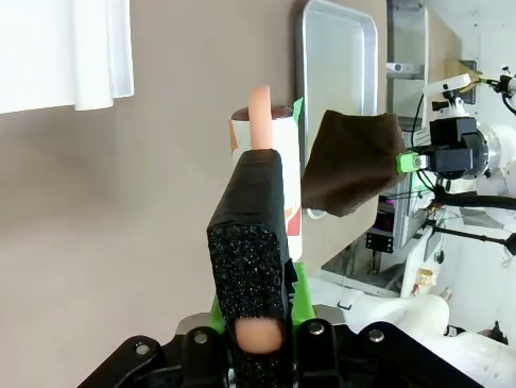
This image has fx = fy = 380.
Question: Please report the distance between the lens and the white cylindrical container located at column 285, row 129. (in centimeters) Number only.
Answer: 18.6

Question: Judging by the image, how wide do you think the cloth located at column 350, row 167 is, in centimeters? Number only.
Answer: 10.9

Question: Depth estimate for the cloth located at column 350, row 167, please. (in centimeters) Number only.
Answer: 44.7

